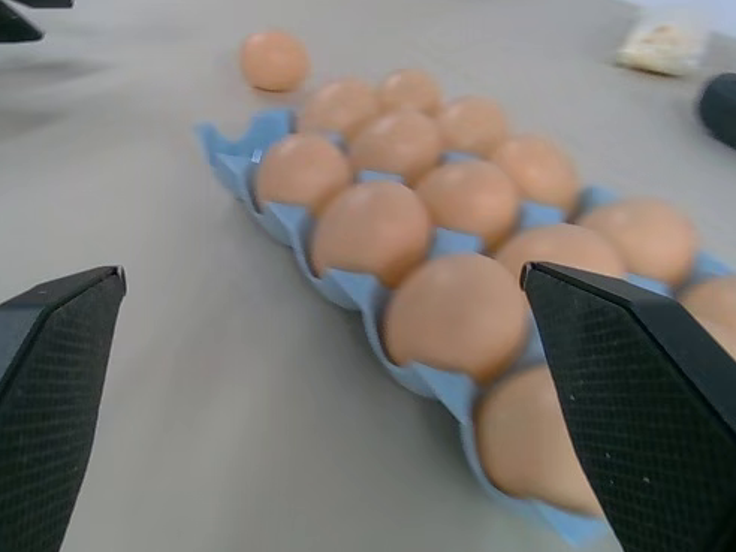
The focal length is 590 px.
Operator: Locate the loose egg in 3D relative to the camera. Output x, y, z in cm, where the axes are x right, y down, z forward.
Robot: (-1.5, -11.8, 39.9)
